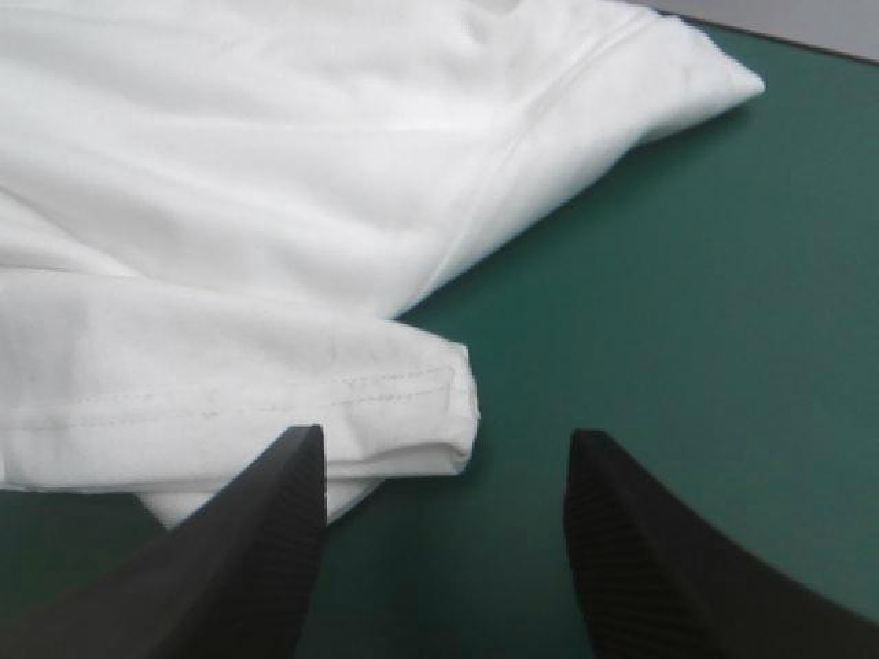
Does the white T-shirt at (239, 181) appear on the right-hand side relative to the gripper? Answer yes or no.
No.
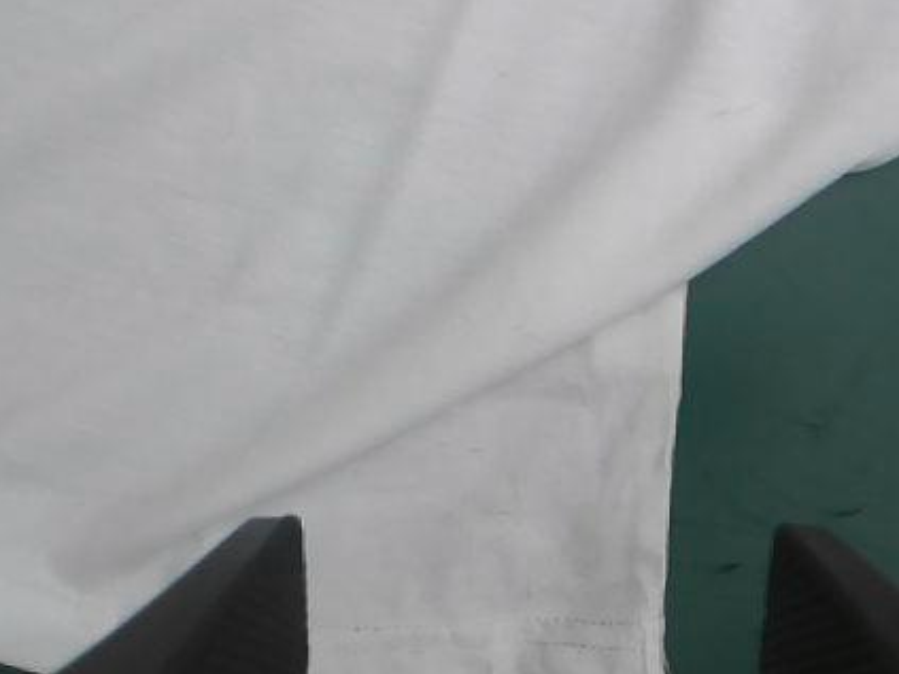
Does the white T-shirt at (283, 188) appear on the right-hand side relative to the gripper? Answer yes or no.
No.
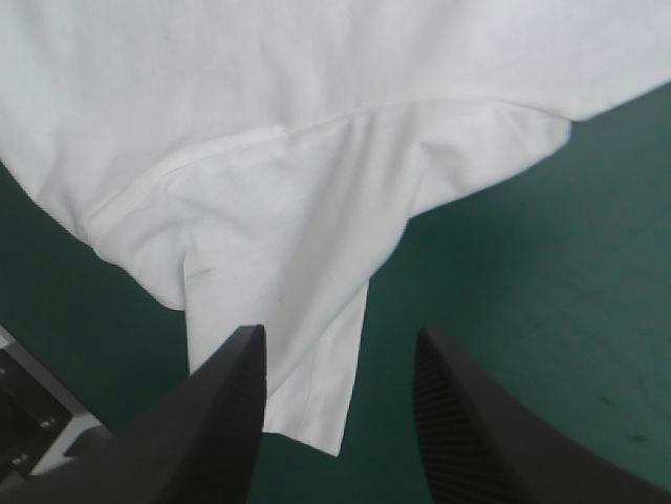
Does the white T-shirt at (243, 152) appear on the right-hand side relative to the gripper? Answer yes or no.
No.
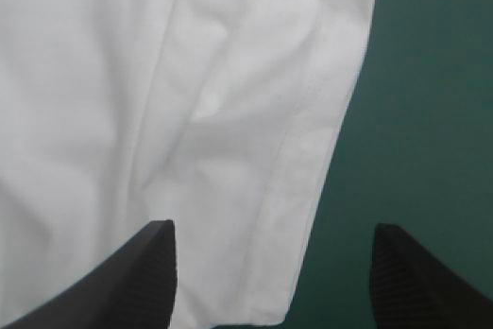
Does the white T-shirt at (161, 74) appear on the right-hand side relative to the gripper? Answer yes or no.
No.
